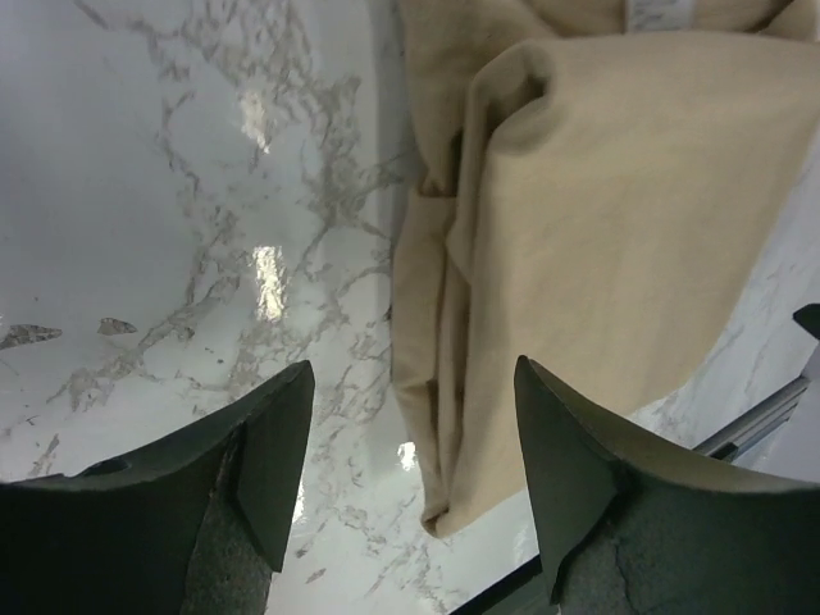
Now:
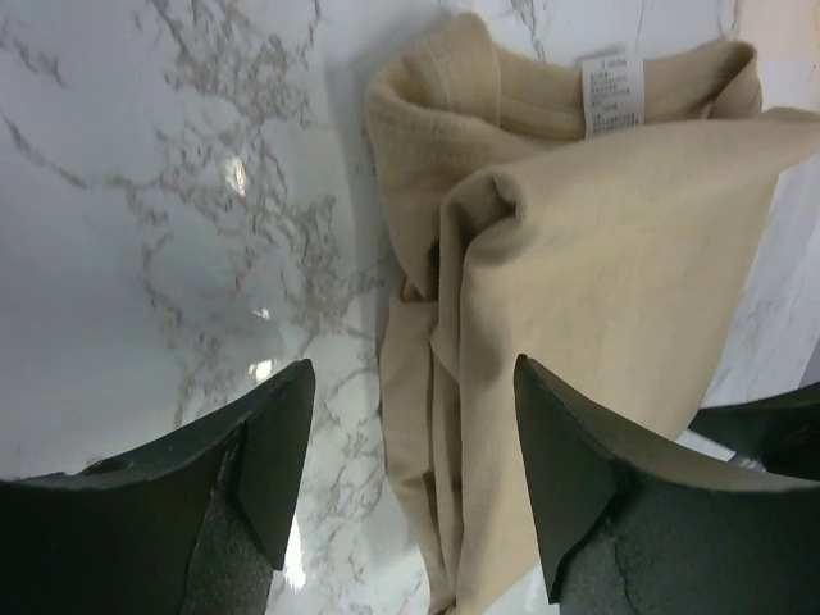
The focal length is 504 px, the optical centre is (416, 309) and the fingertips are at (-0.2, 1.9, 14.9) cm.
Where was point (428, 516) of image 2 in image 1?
[429, 426]
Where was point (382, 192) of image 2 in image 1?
[409, 75]
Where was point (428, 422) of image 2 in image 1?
[436, 327]
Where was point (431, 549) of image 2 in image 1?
[428, 456]
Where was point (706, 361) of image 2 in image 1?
[720, 311]
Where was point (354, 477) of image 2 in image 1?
[359, 379]
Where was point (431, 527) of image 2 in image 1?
[430, 436]
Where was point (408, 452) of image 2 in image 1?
[413, 358]
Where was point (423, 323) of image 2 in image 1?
[440, 221]
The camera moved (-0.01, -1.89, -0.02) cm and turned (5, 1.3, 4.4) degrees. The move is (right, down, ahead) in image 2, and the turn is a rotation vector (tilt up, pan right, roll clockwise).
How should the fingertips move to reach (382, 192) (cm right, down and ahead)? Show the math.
Match in image 1: (409, 75)
Lens distortion: small
Corrected for the turn = (409, 75) rotated by (-5, -1.3, -4.4) degrees = (382, 128)
Parallax in y = 128 - 192 = -64 px
Pixels from centre = 128 - 309 = -181 px
Depth = (focal length · move down - pixels from centre · move ahead) / parallax = (504 · (-1.89) - (-181) · (-0.02)) / (-64) = (-952.56 - 3.62) / (-64) = -956.18 / (-64) = 14.9 cm
Right of the camera = (x - centre x) · depth / focal length = (382 - 416) · 14.9 / 504 = -1.0 cm
Down from the camera = (y - centre y) · depth / focal length = (192 - 309) · 14.9 / 504 = -3.5 cm
From the fingertips = (right, down, depth) - fingertips = (-1.0, -3.5, 14.9) - (-0.2, 1.9, 14.9) = (-0.8, -5.4, 0.0) cm
Between the fingers? no
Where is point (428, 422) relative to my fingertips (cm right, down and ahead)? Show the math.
Match in image 1: (436, 327)
Lens distortion: small
Corrected for the turn = (436, 327) rotated by (-5, -1.3, -4.4) degrees = (428, 370)
Parallax in y = 370 - 422 = -52 px
Pixels from centre = 370 - 309 = 61 px
Depth = (focal length · move down - pixels from centre · move ahead) / parallax = (504 · (-1.89) - 61 · (-0.02)) / (-52) = (-952.56 - (-1.22)) / (-52) = -951.34 / (-52) = 18.3 cm
Right of the camera = (x - centre x) · depth / focal length = (428 - 416) · 18.3 / 504 = 0.4 cm
Down from the camera = (y - centre y) · depth / focal length = (422 - 309) · 18.3 / 504 = 4.1 cm
From the fingertips = (right, down, depth) - fingertips = (0.4, 4.1, 18.3) - (-0.2, 1.9, 14.9) = (0.6, 2.2, 3.4) cm
Between the fingers? no
